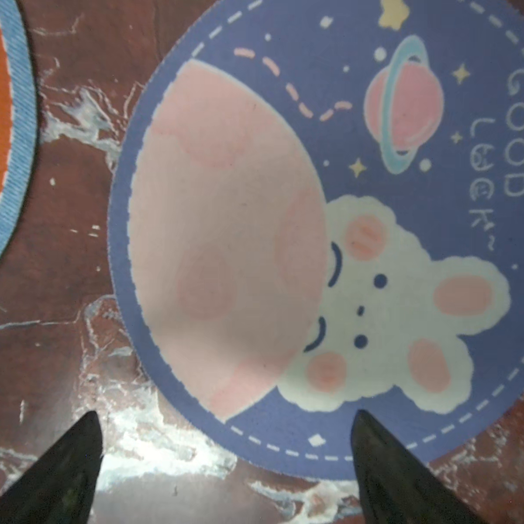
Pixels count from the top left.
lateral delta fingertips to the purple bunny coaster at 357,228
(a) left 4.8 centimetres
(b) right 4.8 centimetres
(b)
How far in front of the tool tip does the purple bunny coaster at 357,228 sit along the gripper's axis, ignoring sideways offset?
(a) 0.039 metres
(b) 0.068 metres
(a)
